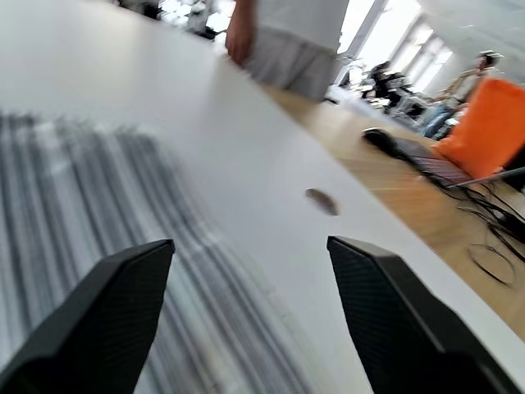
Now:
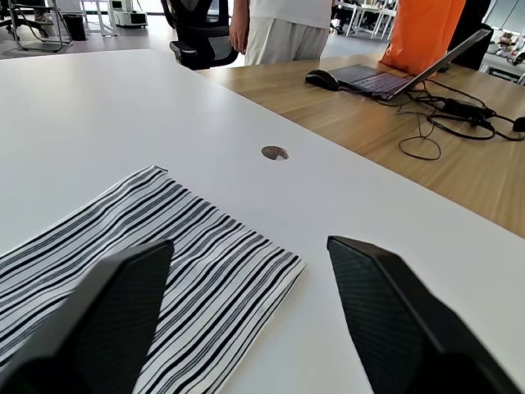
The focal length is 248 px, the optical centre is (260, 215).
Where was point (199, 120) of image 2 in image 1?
[239, 126]
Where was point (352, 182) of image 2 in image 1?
hidden
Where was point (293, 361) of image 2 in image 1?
out of view
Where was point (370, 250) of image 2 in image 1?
on the gripper
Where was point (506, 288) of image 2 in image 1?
out of view
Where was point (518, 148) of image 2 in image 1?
out of view
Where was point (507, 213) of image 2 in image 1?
out of view
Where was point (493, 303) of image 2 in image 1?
out of view
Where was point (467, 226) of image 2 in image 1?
out of view
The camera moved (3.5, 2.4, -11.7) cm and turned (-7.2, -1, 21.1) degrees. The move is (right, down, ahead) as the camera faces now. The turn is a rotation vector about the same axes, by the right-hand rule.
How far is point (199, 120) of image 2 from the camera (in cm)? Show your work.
Match in image 1: (239, 126)
Lens distortion: small
Without the rotation = (239, 126) rotated by (7.2, 1, -21.1) degrees = (204, 104)
Disparity in y = 104 - 120 = -16 px
Pixels from centre = 104 - 215 = -111 px
Depth = (focal length * move down - pixels from centre * move ahead) / disparity = (248 * 2.4 - (-111) * (-11.7)) / (-16) = (595.2 - 1298.7) / (-16) = -703.5 / (-16) = 44.0 cm
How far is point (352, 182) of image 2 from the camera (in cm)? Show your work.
Match in image 1: hidden, so can't triangulate
Estimated depth ~ 35.7 cm
